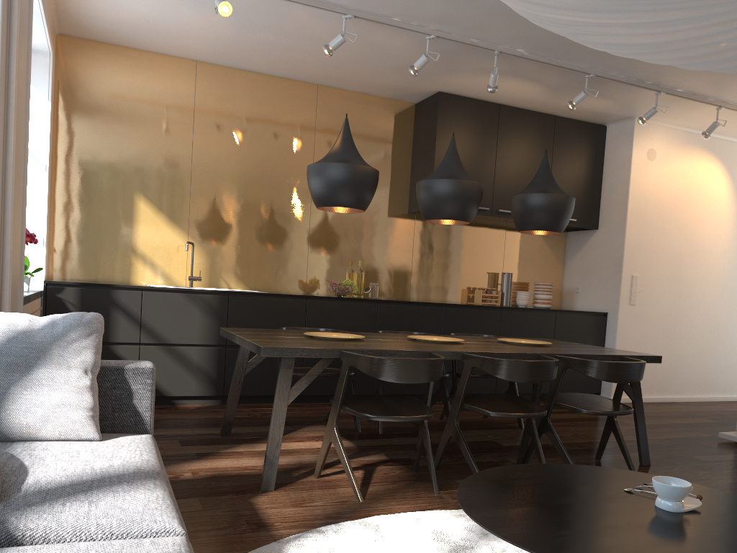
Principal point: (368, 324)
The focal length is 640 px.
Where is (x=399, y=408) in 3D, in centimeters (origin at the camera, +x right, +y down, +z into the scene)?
(15, 42, 314)

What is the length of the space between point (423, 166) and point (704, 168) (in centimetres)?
302

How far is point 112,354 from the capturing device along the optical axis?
181 inches

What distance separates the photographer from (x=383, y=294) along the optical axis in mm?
6179

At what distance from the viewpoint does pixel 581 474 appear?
1863mm

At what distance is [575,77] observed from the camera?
517cm

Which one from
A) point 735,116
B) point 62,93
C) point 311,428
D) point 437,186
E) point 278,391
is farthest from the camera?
point 735,116

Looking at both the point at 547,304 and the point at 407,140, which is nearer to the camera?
the point at 407,140

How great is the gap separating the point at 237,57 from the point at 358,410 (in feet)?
11.6

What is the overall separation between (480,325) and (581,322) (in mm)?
1175

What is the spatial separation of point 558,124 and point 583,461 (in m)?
3.69

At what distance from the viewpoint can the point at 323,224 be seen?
5.89 m

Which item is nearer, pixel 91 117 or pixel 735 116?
pixel 91 117

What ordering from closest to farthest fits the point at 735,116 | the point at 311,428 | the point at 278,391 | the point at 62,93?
the point at 278,391 < the point at 311,428 < the point at 62,93 < the point at 735,116

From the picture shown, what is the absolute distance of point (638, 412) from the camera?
391 cm

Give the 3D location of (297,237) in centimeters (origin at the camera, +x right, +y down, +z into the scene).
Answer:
(-65, -79, 580)

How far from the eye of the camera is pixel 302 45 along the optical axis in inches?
191

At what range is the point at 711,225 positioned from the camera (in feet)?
21.9

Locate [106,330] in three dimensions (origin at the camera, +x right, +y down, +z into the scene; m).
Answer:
(-1.89, 0.05, 4.58)

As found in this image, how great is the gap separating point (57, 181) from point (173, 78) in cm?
127

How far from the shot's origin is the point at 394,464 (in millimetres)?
3569

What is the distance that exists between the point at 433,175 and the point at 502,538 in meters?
2.81

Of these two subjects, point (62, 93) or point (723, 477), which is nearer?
point (723, 477)
